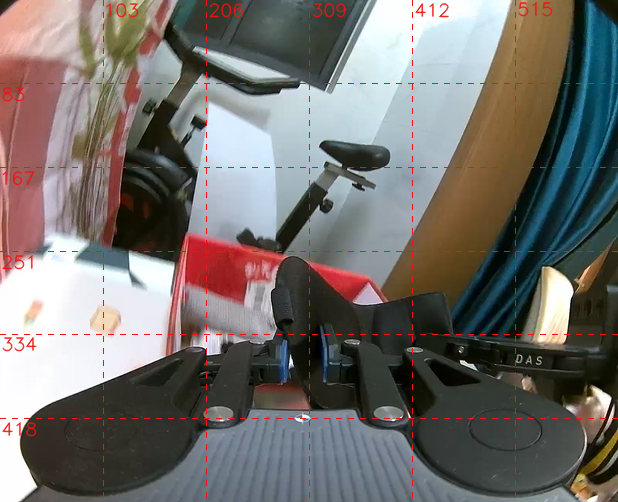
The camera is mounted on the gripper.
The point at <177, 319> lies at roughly 24.1 cm from the camera.
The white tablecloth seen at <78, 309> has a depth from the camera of 31.5 cm.
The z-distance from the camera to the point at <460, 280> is 92.5 cm.
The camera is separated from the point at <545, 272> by 57.2 cm.
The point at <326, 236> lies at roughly 143.0 cm from the camera.
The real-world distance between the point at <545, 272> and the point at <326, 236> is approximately 102.3 cm.
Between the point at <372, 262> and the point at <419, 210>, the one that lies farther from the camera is the point at <372, 262>.
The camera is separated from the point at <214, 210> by 88.0 cm.
